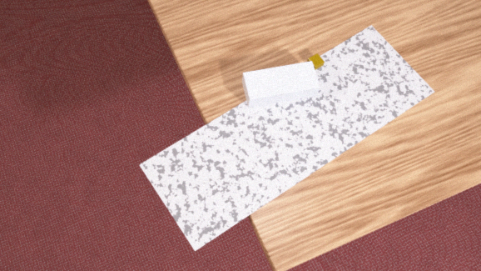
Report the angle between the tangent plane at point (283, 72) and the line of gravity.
Approx. 90 degrees

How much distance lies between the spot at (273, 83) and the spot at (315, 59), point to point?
Approx. 12.5 cm

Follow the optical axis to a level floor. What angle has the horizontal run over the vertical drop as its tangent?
Approx. 25 degrees

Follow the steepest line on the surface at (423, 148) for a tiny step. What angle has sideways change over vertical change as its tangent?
Approx. 90 degrees

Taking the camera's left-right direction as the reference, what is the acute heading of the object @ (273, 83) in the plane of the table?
Approx. 12 degrees

